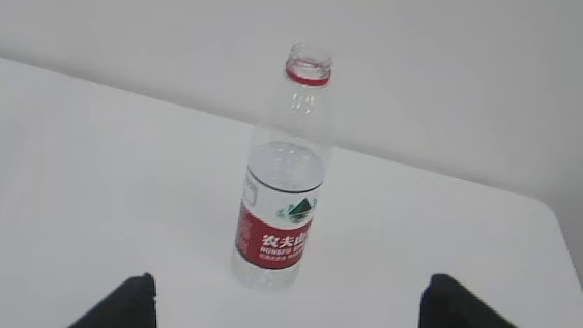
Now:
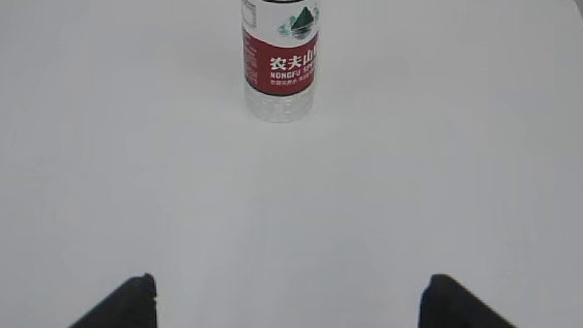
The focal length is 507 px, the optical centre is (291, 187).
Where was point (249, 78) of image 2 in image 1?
[239, 246]
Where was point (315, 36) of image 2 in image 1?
[308, 223]
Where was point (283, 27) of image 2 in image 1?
[281, 211]
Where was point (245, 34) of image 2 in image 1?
[243, 209]
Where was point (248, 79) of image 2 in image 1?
[237, 247]
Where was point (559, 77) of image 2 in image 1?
[536, 287]
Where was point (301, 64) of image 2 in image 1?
[292, 244]
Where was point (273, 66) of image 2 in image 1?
[265, 242]
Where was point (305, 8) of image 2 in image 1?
[305, 199]
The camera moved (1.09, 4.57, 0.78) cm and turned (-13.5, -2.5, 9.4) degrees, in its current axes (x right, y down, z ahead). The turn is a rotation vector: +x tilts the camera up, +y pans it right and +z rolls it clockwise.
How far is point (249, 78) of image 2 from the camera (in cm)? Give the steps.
Match in image 1: (239, 246)
Lens distortion: small
Corrected for the turn = (239, 246) rotated by (13.5, 2.5, -9.4) degrees = (262, 132)
Shift in y = 132 - 78 = 54 px
Pixels from centre = 132 - 187 = -55 px
Depth = (focal length * move down - pixels from centre * move ahead) / shift = (507 * 4.57 - (-55) * 0.78) / 54 = (2316.99 - (-42.9)) / 54 = 2359.89 / 54 = 43.7 cm
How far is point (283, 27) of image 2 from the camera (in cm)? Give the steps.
Match in image 1: (281, 211)
Lens distortion: small
Corrected for the turn = (281, 211) rotated by (13.5, 2.5, -9.4) degrees = (297, 90)
Shift in y = 90 - 27 = 63 px
Pixels from centre = 90 - 187 = -97 px
Depth = (focal length * move down - pixels from centre * move ahead) / shift = (507 * 4.57 - (-97) * 0.78) / 63 = (2316.99 - (-75.66)) / 63 = 2392.65 / 63 = 38.0 cm
